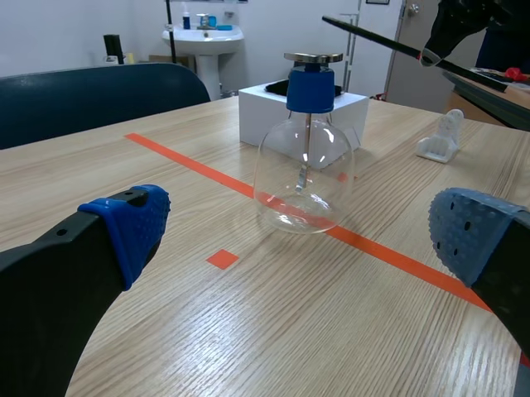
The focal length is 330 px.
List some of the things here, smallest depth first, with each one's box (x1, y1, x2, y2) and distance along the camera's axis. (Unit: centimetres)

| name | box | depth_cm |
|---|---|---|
| clear glass flask | [254, 111, 354, 233] | 26.6 |
| red object | [207, 250, 238, 270] | 27.1 |
| white box | [238, 84, 369, 150] | 45.7 |
| white plastic bracket | [416, 109, 464, 163] | 46.7 |
| dark blue chair | [0, 63, 210, 149] | 51.3 |
| white pedestal sink | [162, 26, 243, 100] | 198.2 |
| blue bottle | [183, 12, 190, 30] | 206.7 |
| grey door | [387, 0, 484, 112] | 248.0 |

